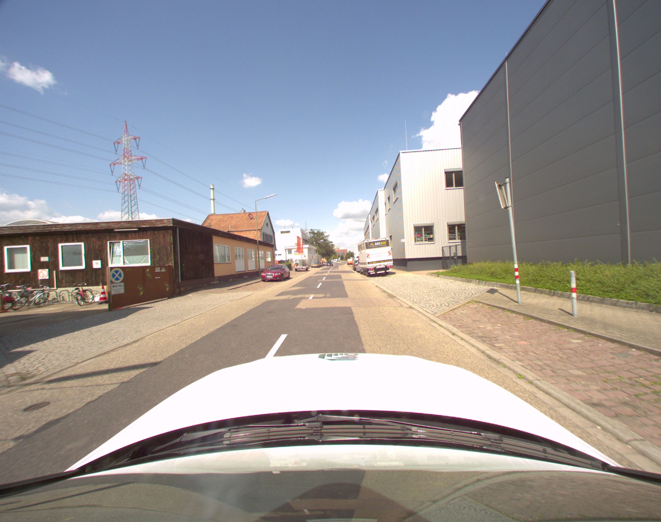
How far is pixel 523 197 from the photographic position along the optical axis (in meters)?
11.6

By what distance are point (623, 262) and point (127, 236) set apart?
20.6m

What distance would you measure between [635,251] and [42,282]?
25175 millimetres

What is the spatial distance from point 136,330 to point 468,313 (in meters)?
8.79

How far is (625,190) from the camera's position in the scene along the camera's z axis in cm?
731

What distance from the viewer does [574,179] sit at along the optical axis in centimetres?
895

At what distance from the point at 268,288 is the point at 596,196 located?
15373mm

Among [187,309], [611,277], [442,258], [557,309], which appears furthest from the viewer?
[442,258]

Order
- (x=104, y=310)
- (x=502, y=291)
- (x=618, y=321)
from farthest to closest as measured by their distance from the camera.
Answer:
(x=104, y=310) → (x=502, y=291) → (x=618, y=321)

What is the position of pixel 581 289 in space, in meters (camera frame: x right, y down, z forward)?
(6.53, 0.80, 6.57)

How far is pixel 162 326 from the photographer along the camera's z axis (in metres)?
6.84

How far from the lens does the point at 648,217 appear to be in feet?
22.2

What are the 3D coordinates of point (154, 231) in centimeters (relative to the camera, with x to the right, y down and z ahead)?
(-961, -147, 1320)

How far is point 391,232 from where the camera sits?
3028 centimetres

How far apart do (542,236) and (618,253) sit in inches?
125

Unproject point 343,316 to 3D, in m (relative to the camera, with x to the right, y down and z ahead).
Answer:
(0.22, 1.50, 6.60)

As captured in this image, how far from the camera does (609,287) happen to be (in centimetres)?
611

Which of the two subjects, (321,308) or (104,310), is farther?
(104,310)

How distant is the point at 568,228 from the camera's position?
363 inches

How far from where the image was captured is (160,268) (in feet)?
40.9

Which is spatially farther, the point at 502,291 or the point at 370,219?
the point at 370,219

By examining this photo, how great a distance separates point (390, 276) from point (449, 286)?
7717 millimetres

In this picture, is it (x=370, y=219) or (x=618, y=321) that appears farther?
(x=370, y=219)
